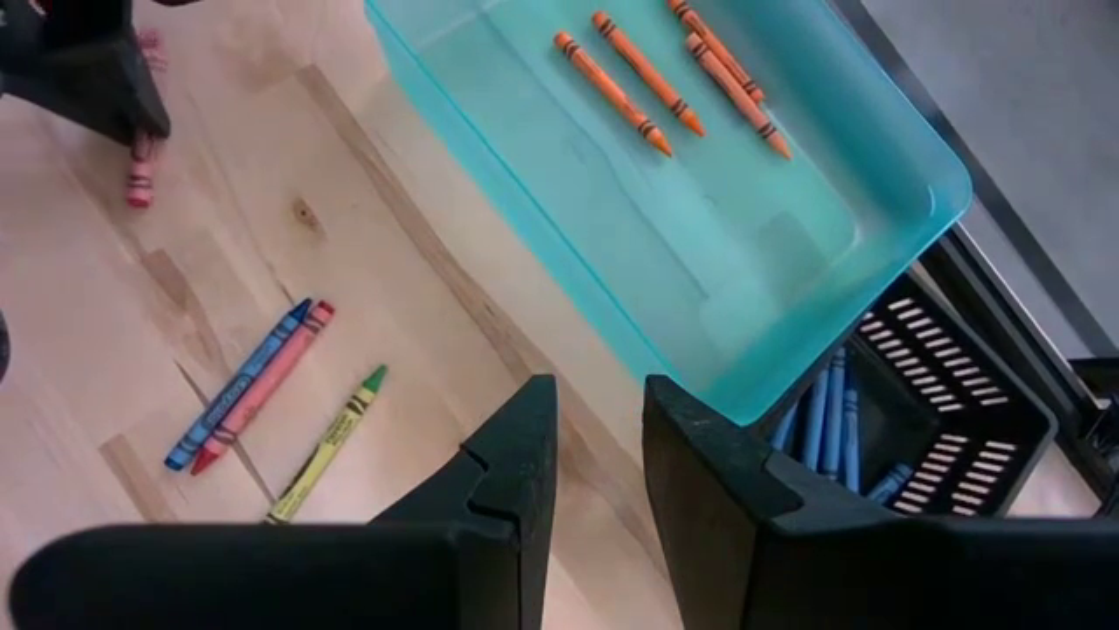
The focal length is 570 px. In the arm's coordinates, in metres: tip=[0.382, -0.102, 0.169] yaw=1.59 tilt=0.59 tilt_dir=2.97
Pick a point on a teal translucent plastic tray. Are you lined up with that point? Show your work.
Teal translucent plastic tray: pixel (721, 251)
Where the gripper would land: (533, 426)
Gap right in the picture ≈ 0.102 m
Gap up in the picture ≈ 0.095 m
Picture right, in the arm's axes = (cos(yaw), sin(yaw)) = (cos(1.59), sin(1.59)) = (-0.019, 1.000)
Picture up, in the arm's axes = (-sin(yaw), cos(yaw)) = (-1.000, -0.019)
Move = gap right · picture right + gap up · picture up = 0.102 · (-0.019, 1.000) + 0.095 · (-1.000, -0.019) = (-0.097, 0.100) m
Goal = tip + move = (0.382, -0.102) + (-0.097, 0.100) = (0.285, -0.002) m
Length of the move = √((-0.097)² + 0.100²) = 0.139 m
Lined up (within 0.02 m)? 0.139 ≥ 0.02, so no
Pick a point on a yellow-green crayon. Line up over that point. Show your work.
Yellow-green crayon: pixel (347, 419)
Where the gripper would land: (533, 426)
Gap right in the picture ≈ -0.087 m
Gap up in the picture ≈ 0.003 m
Picture right, in the arm's axes = (cos(yaw), sin(yaw)) = (cos(1.59), sin(1.59)) = (-0.019, 1.000)
Picture up, in the arm's axes = (-sin(yaw), cos(yaw)) = (-1.000, -0.019)
Move = gap right · picture right + gap up · picture up = -0.087 · (-0.019, 1.000) + 0.003 · (-1.000, -0.019) = (-0.001, -0.087) m
Goal = tip + move = (0.382, -0.102) + (-0.001, -0.087) = (0.381, -0.189) m
Length of the move = √((-0.001)² + (-0.087)²) = 0.087 m
Lined up to begin with (within 0.02 m)? 0.087 ≥ 0.02, so no
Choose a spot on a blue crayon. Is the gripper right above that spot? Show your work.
Blue crayon: pixel (180, 455)
Where the gripper would land: (533, 426)
Gap right in the picture ≈ -0.153 m
Gap up in the picture ≈ -0.014 m
Picture right, in the arm's axes = (cos(yaw), sin(yaw)) = (cos(1.59), sin(1.59)) = (-0.019, 1.000)
Picture up, in the arm's axes = (-sin(yaw), cos(yaw)) = (-1.000, -0.019)
Move = gap right · picture right + gap up · picture up = -0.153 · (-0.019, 1.000) + (-0.014) · (-1.000, -0.019) = (0.017, -0.153) m
Goal = tip + move = (0.382, -0.102) + (0.017, -0.153) = (0.399, -0.255) m
Length of the move = √(0.017² + (-0.153)²) = 0.154 m
Lined up (within 0.02 m)? 0.154 ≥ 0.02, so no
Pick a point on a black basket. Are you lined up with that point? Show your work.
Black basket: pixel (953, 420)
Where the gripper would land: (533, 426)
Gap right in the picture ≈ 0.227 m
Gap up in the picture ≈ 0.004 m
Picture right, in the arm's axes = (cos(yaw), sin(yaw)) = (cos(1.59), sin(1.59)) = (-0.019, 1.000)
Picture up, in the arm's axes = (-sin(yaw), cos(yaw)) = (-1.000, -0.019)
Move = gap right · picture right + gap up · picture up = 0.227 · (-0.019, 1.000) + 0.004 · (-1.000, -0.019) = (-0.008, 0.227) m
Goal = tip + move = (0.382, -0.102) + (-0.008, 0.227) = (0.374, 0.125) m
Length of the move = √((-0.008)² + 0.227²) = 0.227 m
Lined up (within 0.02 m)? 0.227 ≥ 0.02, so no
